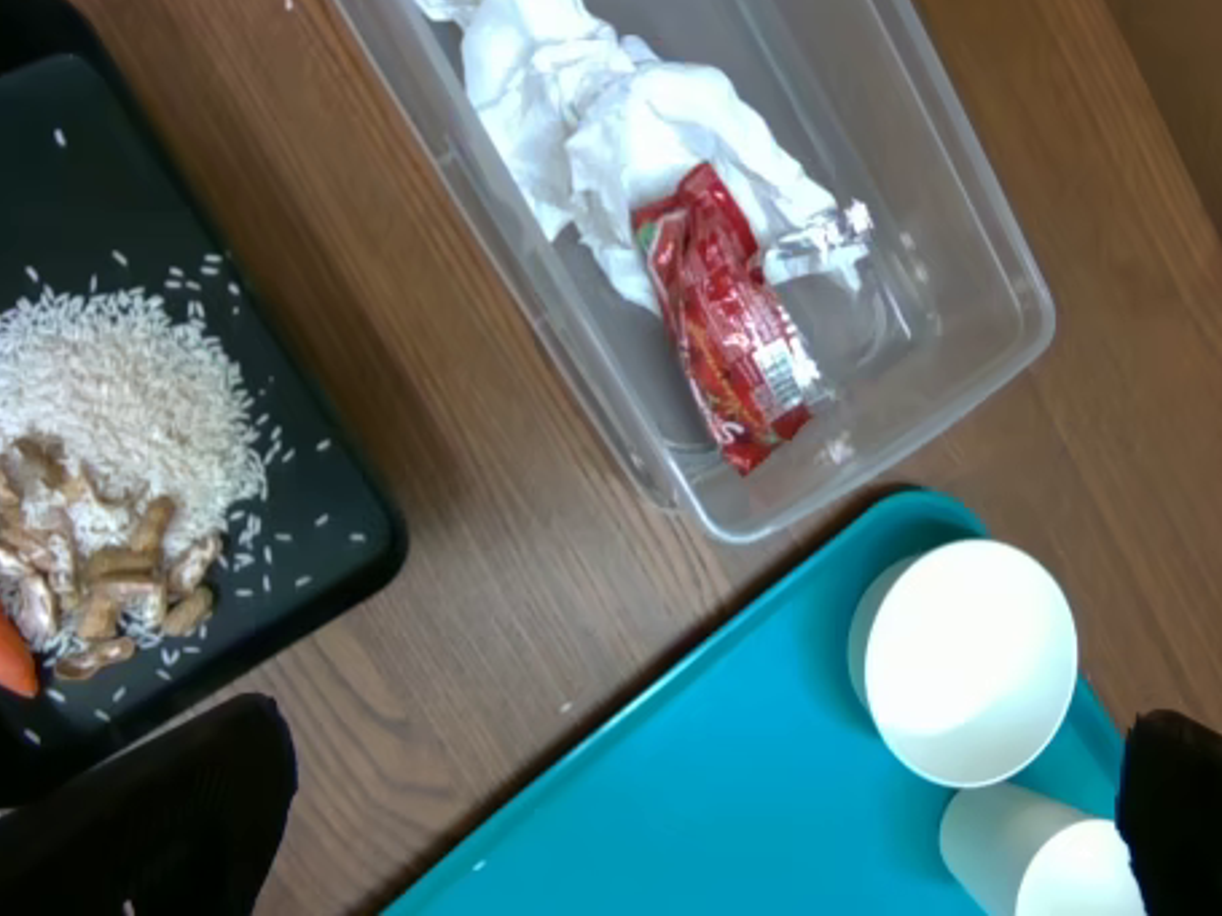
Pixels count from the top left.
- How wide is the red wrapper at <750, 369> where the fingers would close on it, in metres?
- About 0.051 m across.
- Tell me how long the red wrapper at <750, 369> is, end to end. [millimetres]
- Probably 126 mm.
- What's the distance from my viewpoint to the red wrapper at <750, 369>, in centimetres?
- The red wrapper at <750, 369> sits about 41.1 cm away.
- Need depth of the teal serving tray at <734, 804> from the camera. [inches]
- Maybe 17.3 in.
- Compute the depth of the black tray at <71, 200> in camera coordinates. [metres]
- Estimated at 0.357 m.
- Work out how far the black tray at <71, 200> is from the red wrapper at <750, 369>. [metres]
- Around 0.296 m.
